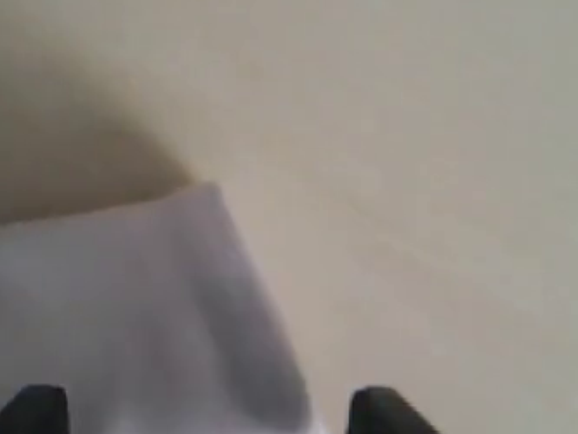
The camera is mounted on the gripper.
Prompt: distance from camera to the spot at pixel <325, 84>?
[A] 5 centimetres [B] 8 centimetres [C] 14 centimetres
Response: C

Prompt: Depth reading at the spot at pixel <337, 141>?
[A] 14 centimetres [B] 7 centimetres [C] 3 centimetres
Response: A

Prompt: At what distance from the camera does the white T-shirt @ <2, 332> appear?
[A] 22 centimetres [B] 14 centimetres
Response: B

Prompt: Under 10 centimetres from the camera, the spot at pixel <561, 384>?
[A] Yes [B] No
Response: B

Prompt: I want to know how far the spot at pixel <252, 236> is from the camera.
[A] 41 centimetres [B] 69 centimetres [C] 24 centimetres [D] 14 centimetres
Response: D

Prompt: Kindly provide the distance between the white T-shirt @ <2, 332> and the spot at pixel <325, 84>.
[A] 27 centimetres [B] 7 centimetres [C] 13 centimetres [D] 3 centimetres
Response: B

Prompt: Is the spot at pixel <231, 301> at less than 28 centimetres from the camera?
[A] No [B] Yes
Response: B

Prompt: Camera-to-spot at pixel <247, 285> range?
[A] 10 centimetres [B] 5 centimetres [C] 14 centimetres [D] 7 centimetres
Response: C

